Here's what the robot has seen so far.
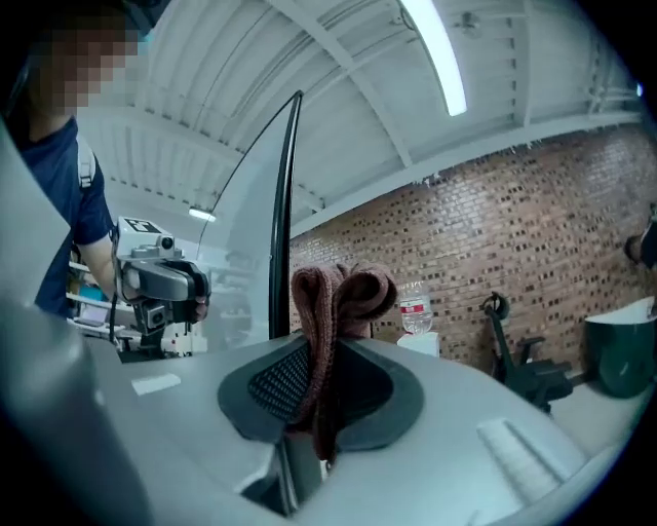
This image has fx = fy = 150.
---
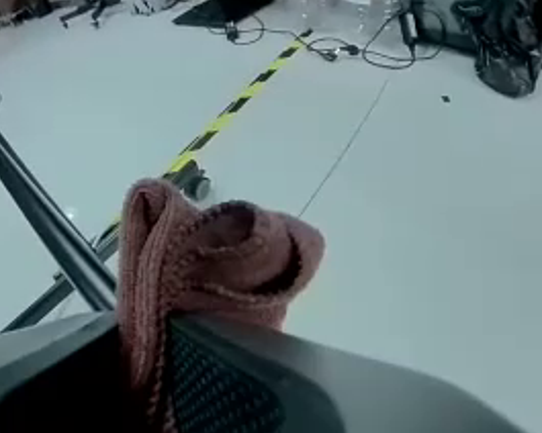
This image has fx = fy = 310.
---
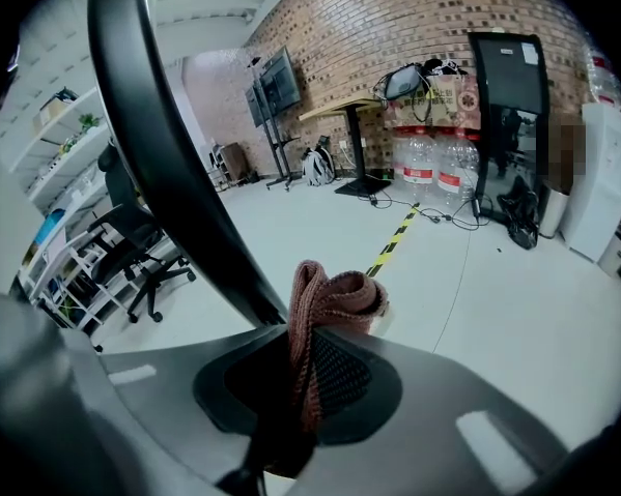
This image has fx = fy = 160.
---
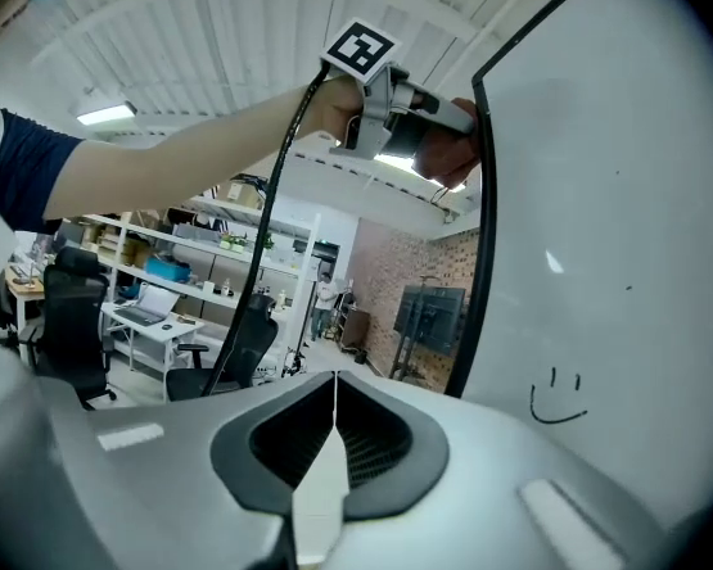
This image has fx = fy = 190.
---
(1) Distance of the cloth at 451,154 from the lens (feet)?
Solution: Its depth is about 0.7 feet.
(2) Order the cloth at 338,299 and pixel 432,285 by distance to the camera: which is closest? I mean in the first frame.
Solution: The cloth at 338,299 is nearer the lens.
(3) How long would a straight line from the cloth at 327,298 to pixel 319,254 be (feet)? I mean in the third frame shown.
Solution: Around 2.2 feet, point to point.
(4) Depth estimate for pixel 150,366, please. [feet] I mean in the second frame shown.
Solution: Roughly 0.3 feet from the viewpoint.
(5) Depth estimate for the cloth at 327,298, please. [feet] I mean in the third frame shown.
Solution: About 0.3 feet.
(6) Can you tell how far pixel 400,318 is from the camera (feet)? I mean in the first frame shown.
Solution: Around 4.3 feet.
